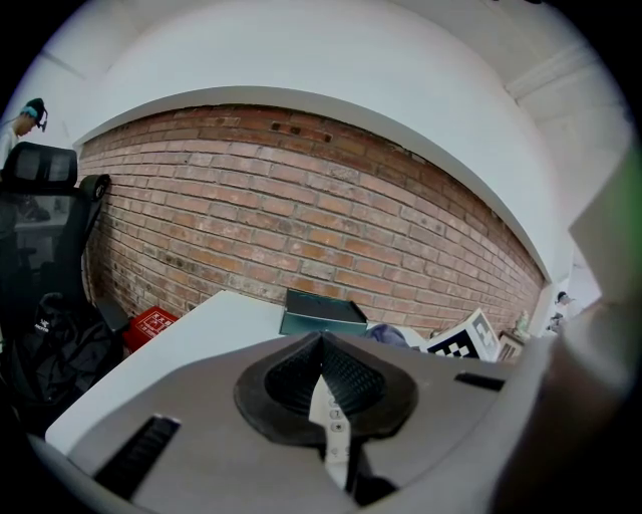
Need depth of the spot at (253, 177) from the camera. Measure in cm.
The depth is 46.8 cm.
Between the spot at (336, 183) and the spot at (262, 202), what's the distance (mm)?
It's about 263 mm.
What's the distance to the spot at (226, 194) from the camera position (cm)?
46.7 cm.
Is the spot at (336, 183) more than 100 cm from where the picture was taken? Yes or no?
No.
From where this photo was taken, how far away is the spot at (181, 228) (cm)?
I'd say 46.7 cm.
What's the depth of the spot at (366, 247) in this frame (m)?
Around 0.528 m.
